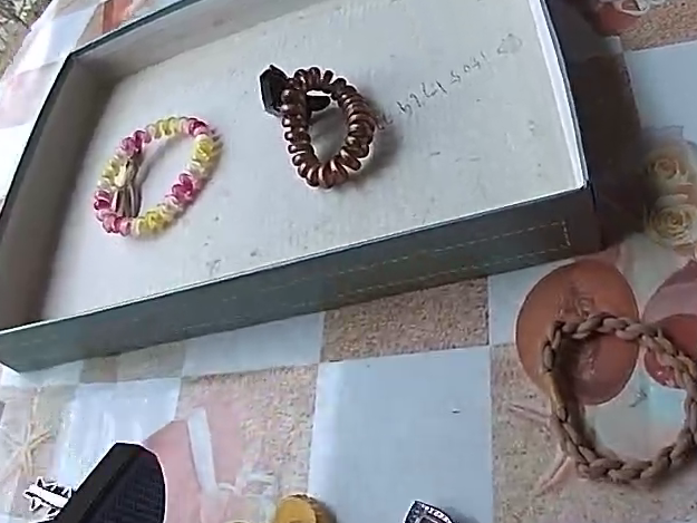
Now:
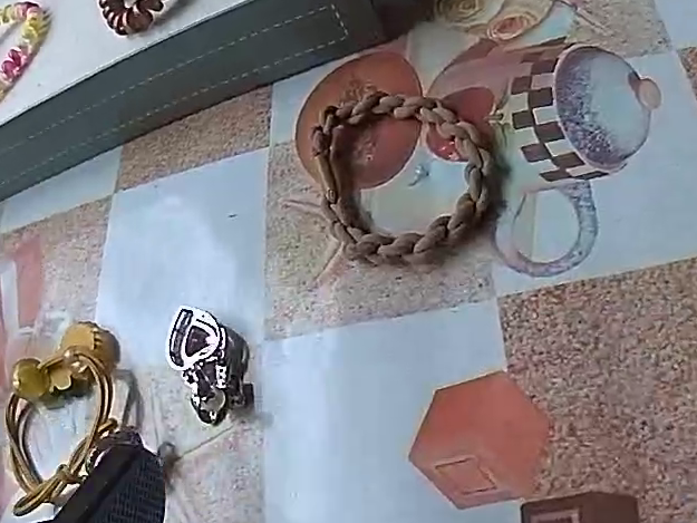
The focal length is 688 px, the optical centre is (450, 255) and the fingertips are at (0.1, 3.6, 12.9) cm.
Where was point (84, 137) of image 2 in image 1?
[284, 301]
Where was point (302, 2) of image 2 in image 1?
[536, 217]
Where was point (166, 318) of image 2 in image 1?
[393, 504]
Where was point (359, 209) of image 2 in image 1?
[584, 425]
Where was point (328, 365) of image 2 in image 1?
out of view
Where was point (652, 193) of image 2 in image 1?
out of view
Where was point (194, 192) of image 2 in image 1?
[411, 379]
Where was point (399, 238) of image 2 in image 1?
[628, 463]
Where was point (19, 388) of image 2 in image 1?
out of view
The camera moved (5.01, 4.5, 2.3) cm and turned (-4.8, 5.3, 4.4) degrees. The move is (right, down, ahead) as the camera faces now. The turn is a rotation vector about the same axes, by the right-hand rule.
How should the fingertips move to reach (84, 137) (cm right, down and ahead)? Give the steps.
Match in image 1: (284, 301)
Lens distortion: too large to triangulate
Depth ~ 22.2 cm
Right of the camera ~ -13.3 cm
Down from the camera ~ -4.3 cm
Offset = (right, down, depth) - fingertips = (-13.3, -4.3, 22.2) - (0.1, 3.6, 12.9) = (-13.4, -7.9, 9.3) cm
Between the fingers? no
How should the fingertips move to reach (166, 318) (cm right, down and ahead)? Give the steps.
Match in image 1: (393, 504)
Lens distortion: too large to triangulate
Depth ~ 19.0 cm
Right of the camera ~ -8.4 cm
Down from the camera ~ 1.9 cm
Offset = (right, down, depth) - fingertips = (-8.4, 1.9, 19.0) - (0.1, 3.6, 12.9) = (-8.5, -1.7, 6.1) cm
Between the fingers? no
